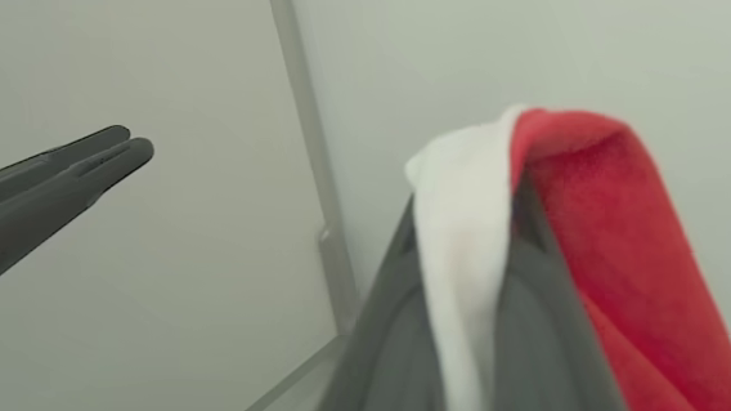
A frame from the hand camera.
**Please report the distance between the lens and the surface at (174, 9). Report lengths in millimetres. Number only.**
683

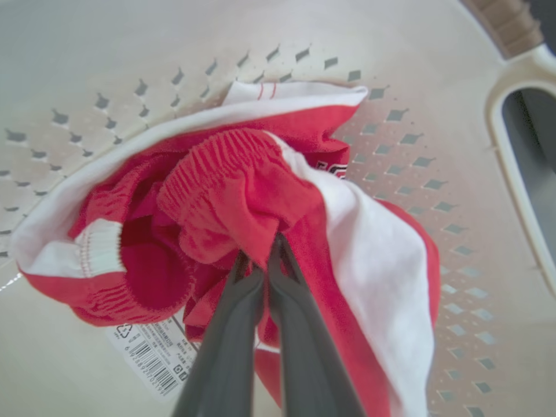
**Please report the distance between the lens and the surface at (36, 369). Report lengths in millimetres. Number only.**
156

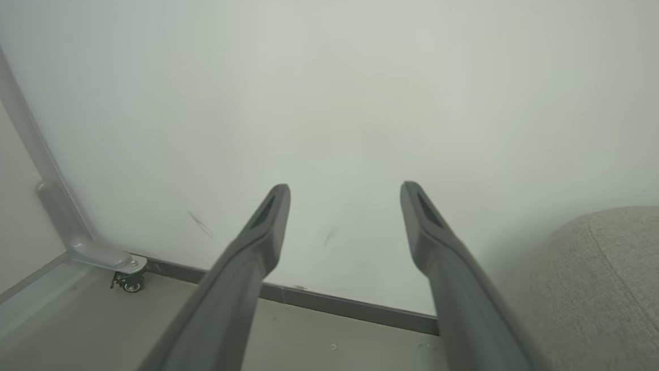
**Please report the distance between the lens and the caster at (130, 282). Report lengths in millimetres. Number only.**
592

